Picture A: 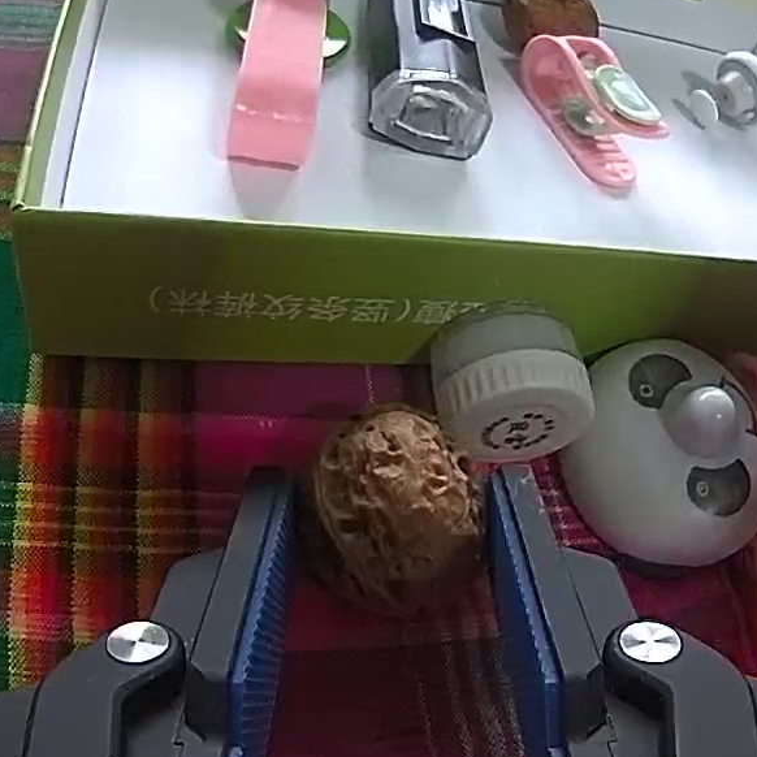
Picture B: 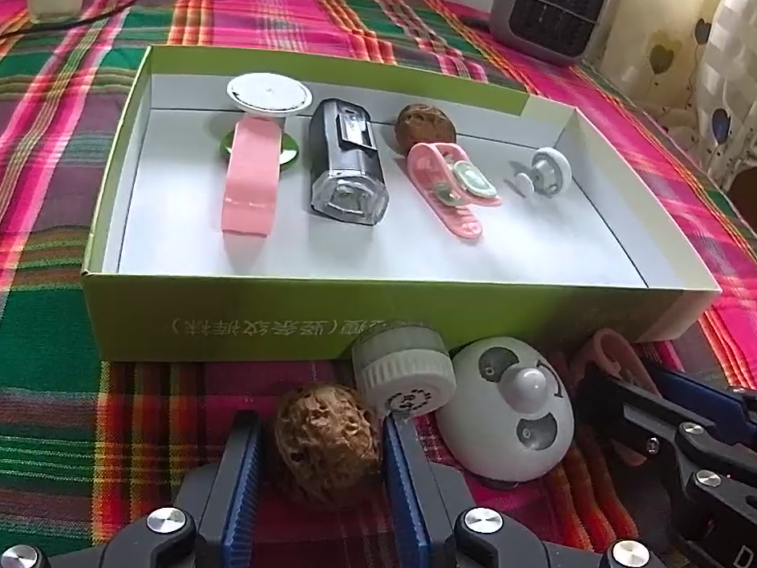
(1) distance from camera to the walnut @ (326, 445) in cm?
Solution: 10.5 cm
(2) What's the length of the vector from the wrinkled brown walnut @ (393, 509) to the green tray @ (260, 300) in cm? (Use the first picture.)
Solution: 4.2 cm
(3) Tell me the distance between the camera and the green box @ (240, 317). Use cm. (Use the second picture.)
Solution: 12.3 cm
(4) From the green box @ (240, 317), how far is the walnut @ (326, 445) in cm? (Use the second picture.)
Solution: 3.9 cm
